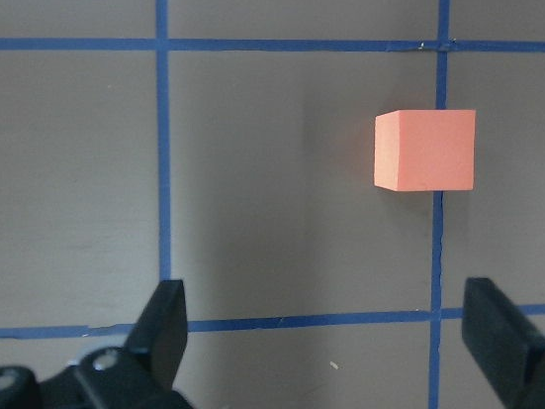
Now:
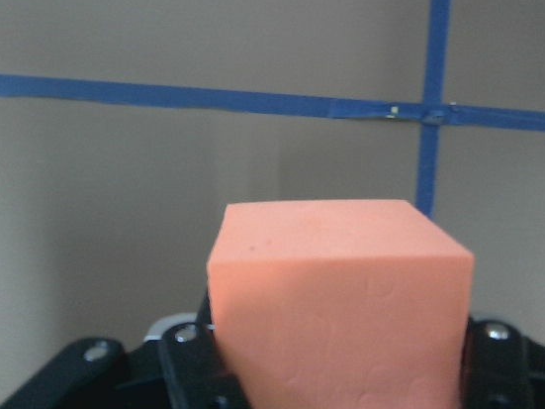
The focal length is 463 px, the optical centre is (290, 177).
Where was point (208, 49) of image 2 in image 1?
[318, 17]
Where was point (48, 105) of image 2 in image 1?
[236, 52]
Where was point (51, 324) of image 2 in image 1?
[240, 175]
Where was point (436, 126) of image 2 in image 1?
[446, 52]
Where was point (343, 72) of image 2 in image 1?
[392, 25]
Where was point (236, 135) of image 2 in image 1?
[336, 63]
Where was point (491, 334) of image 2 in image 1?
on the gripper
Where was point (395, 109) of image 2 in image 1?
[422, 44]
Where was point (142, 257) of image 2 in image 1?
[288, 135]
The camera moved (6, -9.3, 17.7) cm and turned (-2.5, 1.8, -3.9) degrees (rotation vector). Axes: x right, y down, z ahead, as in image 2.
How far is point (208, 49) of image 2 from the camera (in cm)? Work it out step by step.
In image 1: (318, 17)
Lens distortion: small
Without the rotation = (318, 17) rotated by (2.5, -1.8, 3.9) degrees = (315, -4)
Shift in x = 315 − 208 = 107 px
Pixels from centre = 315 − 290 = 25 px
Depth = (focal length × move right − pixels from centre × move ahead) / shift = (463 × 6 − 25 × 17.7) / 107 = (2778 − 442.5) / 107 = 2335.5 / 107 = 21.8 cm
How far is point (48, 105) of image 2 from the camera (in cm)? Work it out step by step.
In image 1: (236, 52)
Lens distortion: small
Without the rotation = (236, 52) rotated by (2.5, -1.8, 3.9) degrees = (230, 26)
Shift in x = 230 − 48 = 182 px
Pixels from centre = 230 − 290 = -60 px
Depth = (focal length × move right − pixels from centre × move ahead) / shift = (463 × 6 − (-60) × 17.7) / 182 = (2778 − (-1062)) / 182 = 3840 / 182 = 21.1 cm
